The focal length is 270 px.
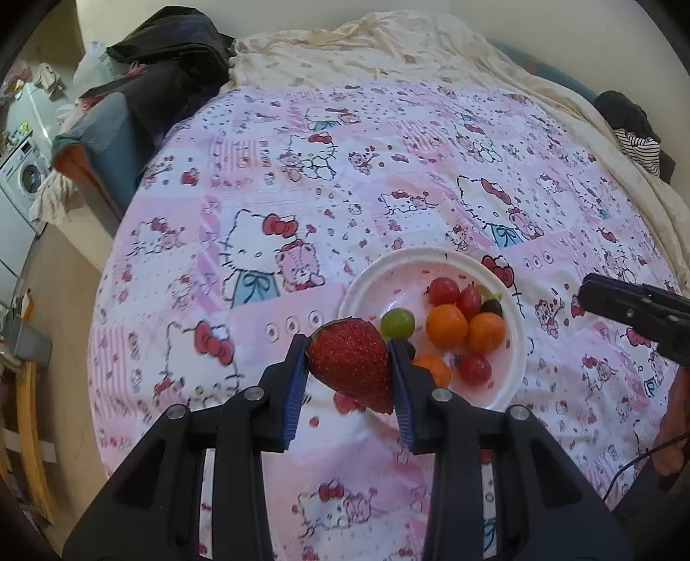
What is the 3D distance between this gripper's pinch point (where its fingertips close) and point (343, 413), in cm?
11.1

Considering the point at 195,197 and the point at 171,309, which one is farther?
the point at 195,197

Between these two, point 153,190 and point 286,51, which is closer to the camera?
point 153,190

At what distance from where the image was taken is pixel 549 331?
25.3 centimetres

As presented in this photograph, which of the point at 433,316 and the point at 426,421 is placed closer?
the point at 426,421

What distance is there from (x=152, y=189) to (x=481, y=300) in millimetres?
435

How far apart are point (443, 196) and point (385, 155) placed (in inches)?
4.93

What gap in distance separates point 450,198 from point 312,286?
23.1 centimetres

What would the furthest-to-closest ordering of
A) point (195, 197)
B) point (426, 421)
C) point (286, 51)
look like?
point (286, 51) → point (195, 197) → point (426, 421)

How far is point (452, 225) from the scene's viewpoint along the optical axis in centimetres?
31.8

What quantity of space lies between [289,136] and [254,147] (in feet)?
0.228

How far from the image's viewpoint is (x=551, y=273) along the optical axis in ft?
0.914

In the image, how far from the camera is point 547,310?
262 mm

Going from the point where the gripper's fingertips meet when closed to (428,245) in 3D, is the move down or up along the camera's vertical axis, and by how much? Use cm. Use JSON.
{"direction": "up", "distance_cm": 7.2}

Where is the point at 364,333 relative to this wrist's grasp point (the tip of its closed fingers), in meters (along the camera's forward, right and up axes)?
(-0.021, 0.008, 0.011)

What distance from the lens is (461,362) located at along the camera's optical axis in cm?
23.1

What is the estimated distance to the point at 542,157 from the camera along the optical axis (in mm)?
433

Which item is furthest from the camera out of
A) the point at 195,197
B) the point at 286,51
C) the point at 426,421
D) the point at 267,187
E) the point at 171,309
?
the point at 286,51

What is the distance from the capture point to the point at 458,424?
63 mm

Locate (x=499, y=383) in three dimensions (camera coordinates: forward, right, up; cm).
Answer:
(21.8, 15.2, -10.7)

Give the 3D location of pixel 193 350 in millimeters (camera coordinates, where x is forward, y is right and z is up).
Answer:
(216, -146, -70)

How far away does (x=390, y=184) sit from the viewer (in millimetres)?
362

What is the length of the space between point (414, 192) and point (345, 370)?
313mm

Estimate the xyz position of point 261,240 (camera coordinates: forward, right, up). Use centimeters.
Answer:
(29.5, -9.8, 4.2)

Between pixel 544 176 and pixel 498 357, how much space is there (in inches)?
15.63

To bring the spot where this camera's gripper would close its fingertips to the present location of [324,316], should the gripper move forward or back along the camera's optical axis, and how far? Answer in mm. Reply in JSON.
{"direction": "forward", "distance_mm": 119}

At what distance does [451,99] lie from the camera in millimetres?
564
